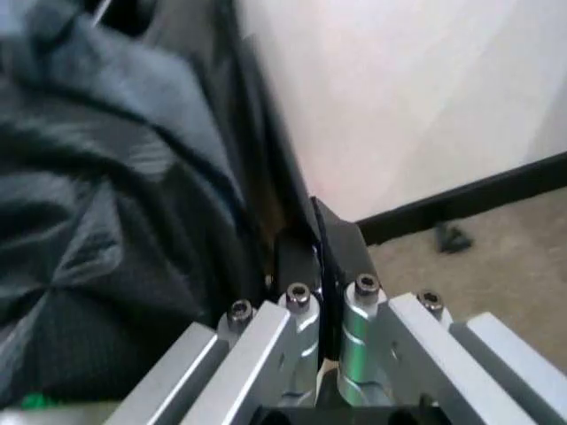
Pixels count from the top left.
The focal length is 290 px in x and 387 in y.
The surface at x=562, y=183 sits 42.4 cm from the camera.
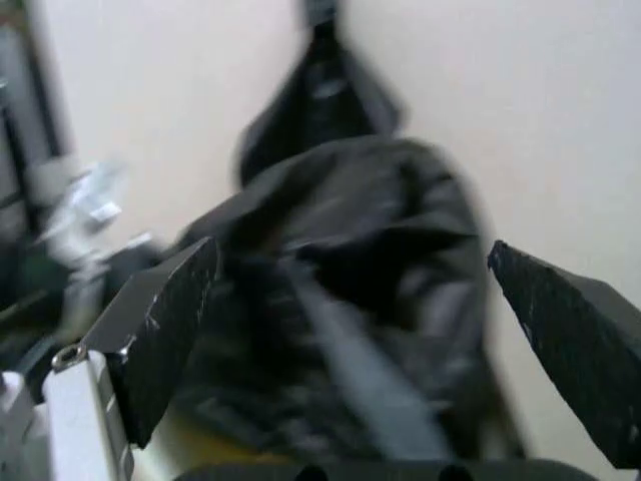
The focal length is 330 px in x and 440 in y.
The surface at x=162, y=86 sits 58.4 cm from the camera.
